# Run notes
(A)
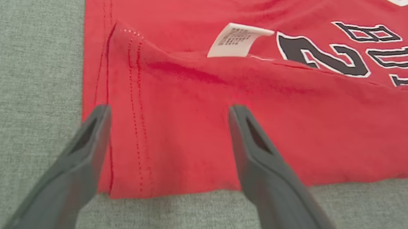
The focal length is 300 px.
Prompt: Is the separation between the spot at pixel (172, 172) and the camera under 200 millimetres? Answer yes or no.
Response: yes

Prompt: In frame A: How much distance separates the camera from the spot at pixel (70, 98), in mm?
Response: 145 millimetres

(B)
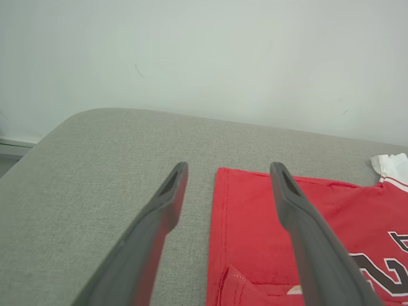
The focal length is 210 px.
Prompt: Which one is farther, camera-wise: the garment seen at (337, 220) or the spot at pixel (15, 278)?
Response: the garment seen at (337, 220)

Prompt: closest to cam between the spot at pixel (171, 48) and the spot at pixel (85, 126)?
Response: the spot at pixel (85, 126)

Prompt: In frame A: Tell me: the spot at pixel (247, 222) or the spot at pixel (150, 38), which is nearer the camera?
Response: the spot at pixel (247, 222)

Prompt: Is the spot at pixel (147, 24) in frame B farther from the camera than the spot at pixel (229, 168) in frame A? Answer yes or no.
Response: yes

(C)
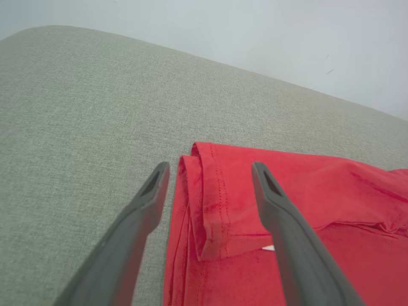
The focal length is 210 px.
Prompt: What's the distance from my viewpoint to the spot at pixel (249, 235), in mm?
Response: 129 millimetres

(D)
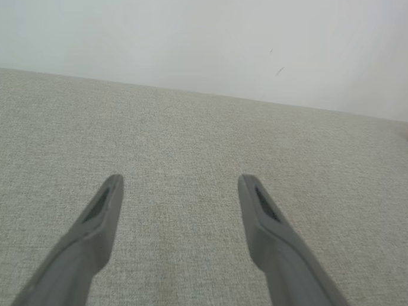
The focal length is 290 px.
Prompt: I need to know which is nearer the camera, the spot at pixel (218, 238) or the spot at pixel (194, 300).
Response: the spot at pixel (194, 300)

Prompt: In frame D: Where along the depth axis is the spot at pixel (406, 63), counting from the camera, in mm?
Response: 626 millimetres

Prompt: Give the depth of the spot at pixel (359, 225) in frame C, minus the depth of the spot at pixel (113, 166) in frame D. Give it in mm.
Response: -43 millimetres

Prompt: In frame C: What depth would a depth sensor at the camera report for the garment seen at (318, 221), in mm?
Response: 147 millimetres

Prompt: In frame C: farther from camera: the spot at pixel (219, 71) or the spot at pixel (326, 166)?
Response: the spot at pixel (219, 71)

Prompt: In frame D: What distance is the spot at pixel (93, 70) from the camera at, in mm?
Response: 487 millimetres

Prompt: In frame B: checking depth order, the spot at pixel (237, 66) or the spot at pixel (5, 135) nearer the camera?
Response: the spot at pixel (237, 66)

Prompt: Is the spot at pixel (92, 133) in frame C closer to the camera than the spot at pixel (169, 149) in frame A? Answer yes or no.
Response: no

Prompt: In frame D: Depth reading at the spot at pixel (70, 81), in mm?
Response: 328 millimetres

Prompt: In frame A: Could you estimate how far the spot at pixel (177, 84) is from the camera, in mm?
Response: 167 millimetres

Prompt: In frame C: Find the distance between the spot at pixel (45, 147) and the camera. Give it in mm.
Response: 164 millimetres

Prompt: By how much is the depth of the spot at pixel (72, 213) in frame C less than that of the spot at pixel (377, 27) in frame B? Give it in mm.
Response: 259 millimetres

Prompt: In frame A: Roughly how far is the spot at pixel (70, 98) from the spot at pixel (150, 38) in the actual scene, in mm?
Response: 63 millimetres

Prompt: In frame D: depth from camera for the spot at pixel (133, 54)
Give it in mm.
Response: 488 millimetres

